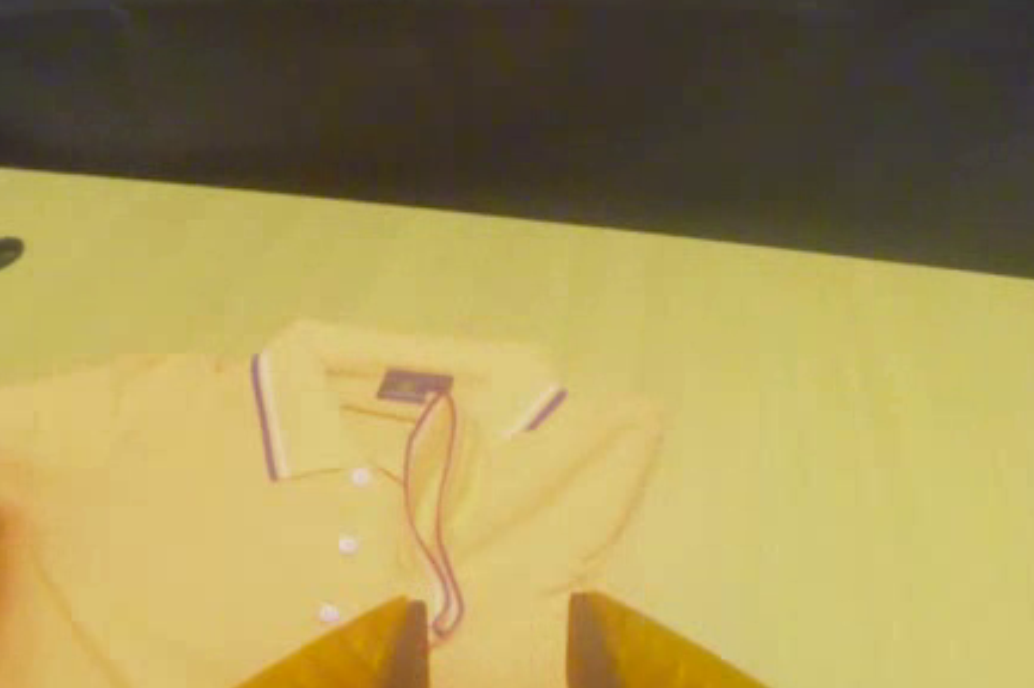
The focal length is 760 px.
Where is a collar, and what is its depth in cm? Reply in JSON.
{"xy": [507, 392], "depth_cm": 44.6}
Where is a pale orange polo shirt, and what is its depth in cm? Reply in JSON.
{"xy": [232, 500], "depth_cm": 35.8}
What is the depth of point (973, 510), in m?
0.348
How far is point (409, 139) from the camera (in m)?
0.616
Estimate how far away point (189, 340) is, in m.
0.479
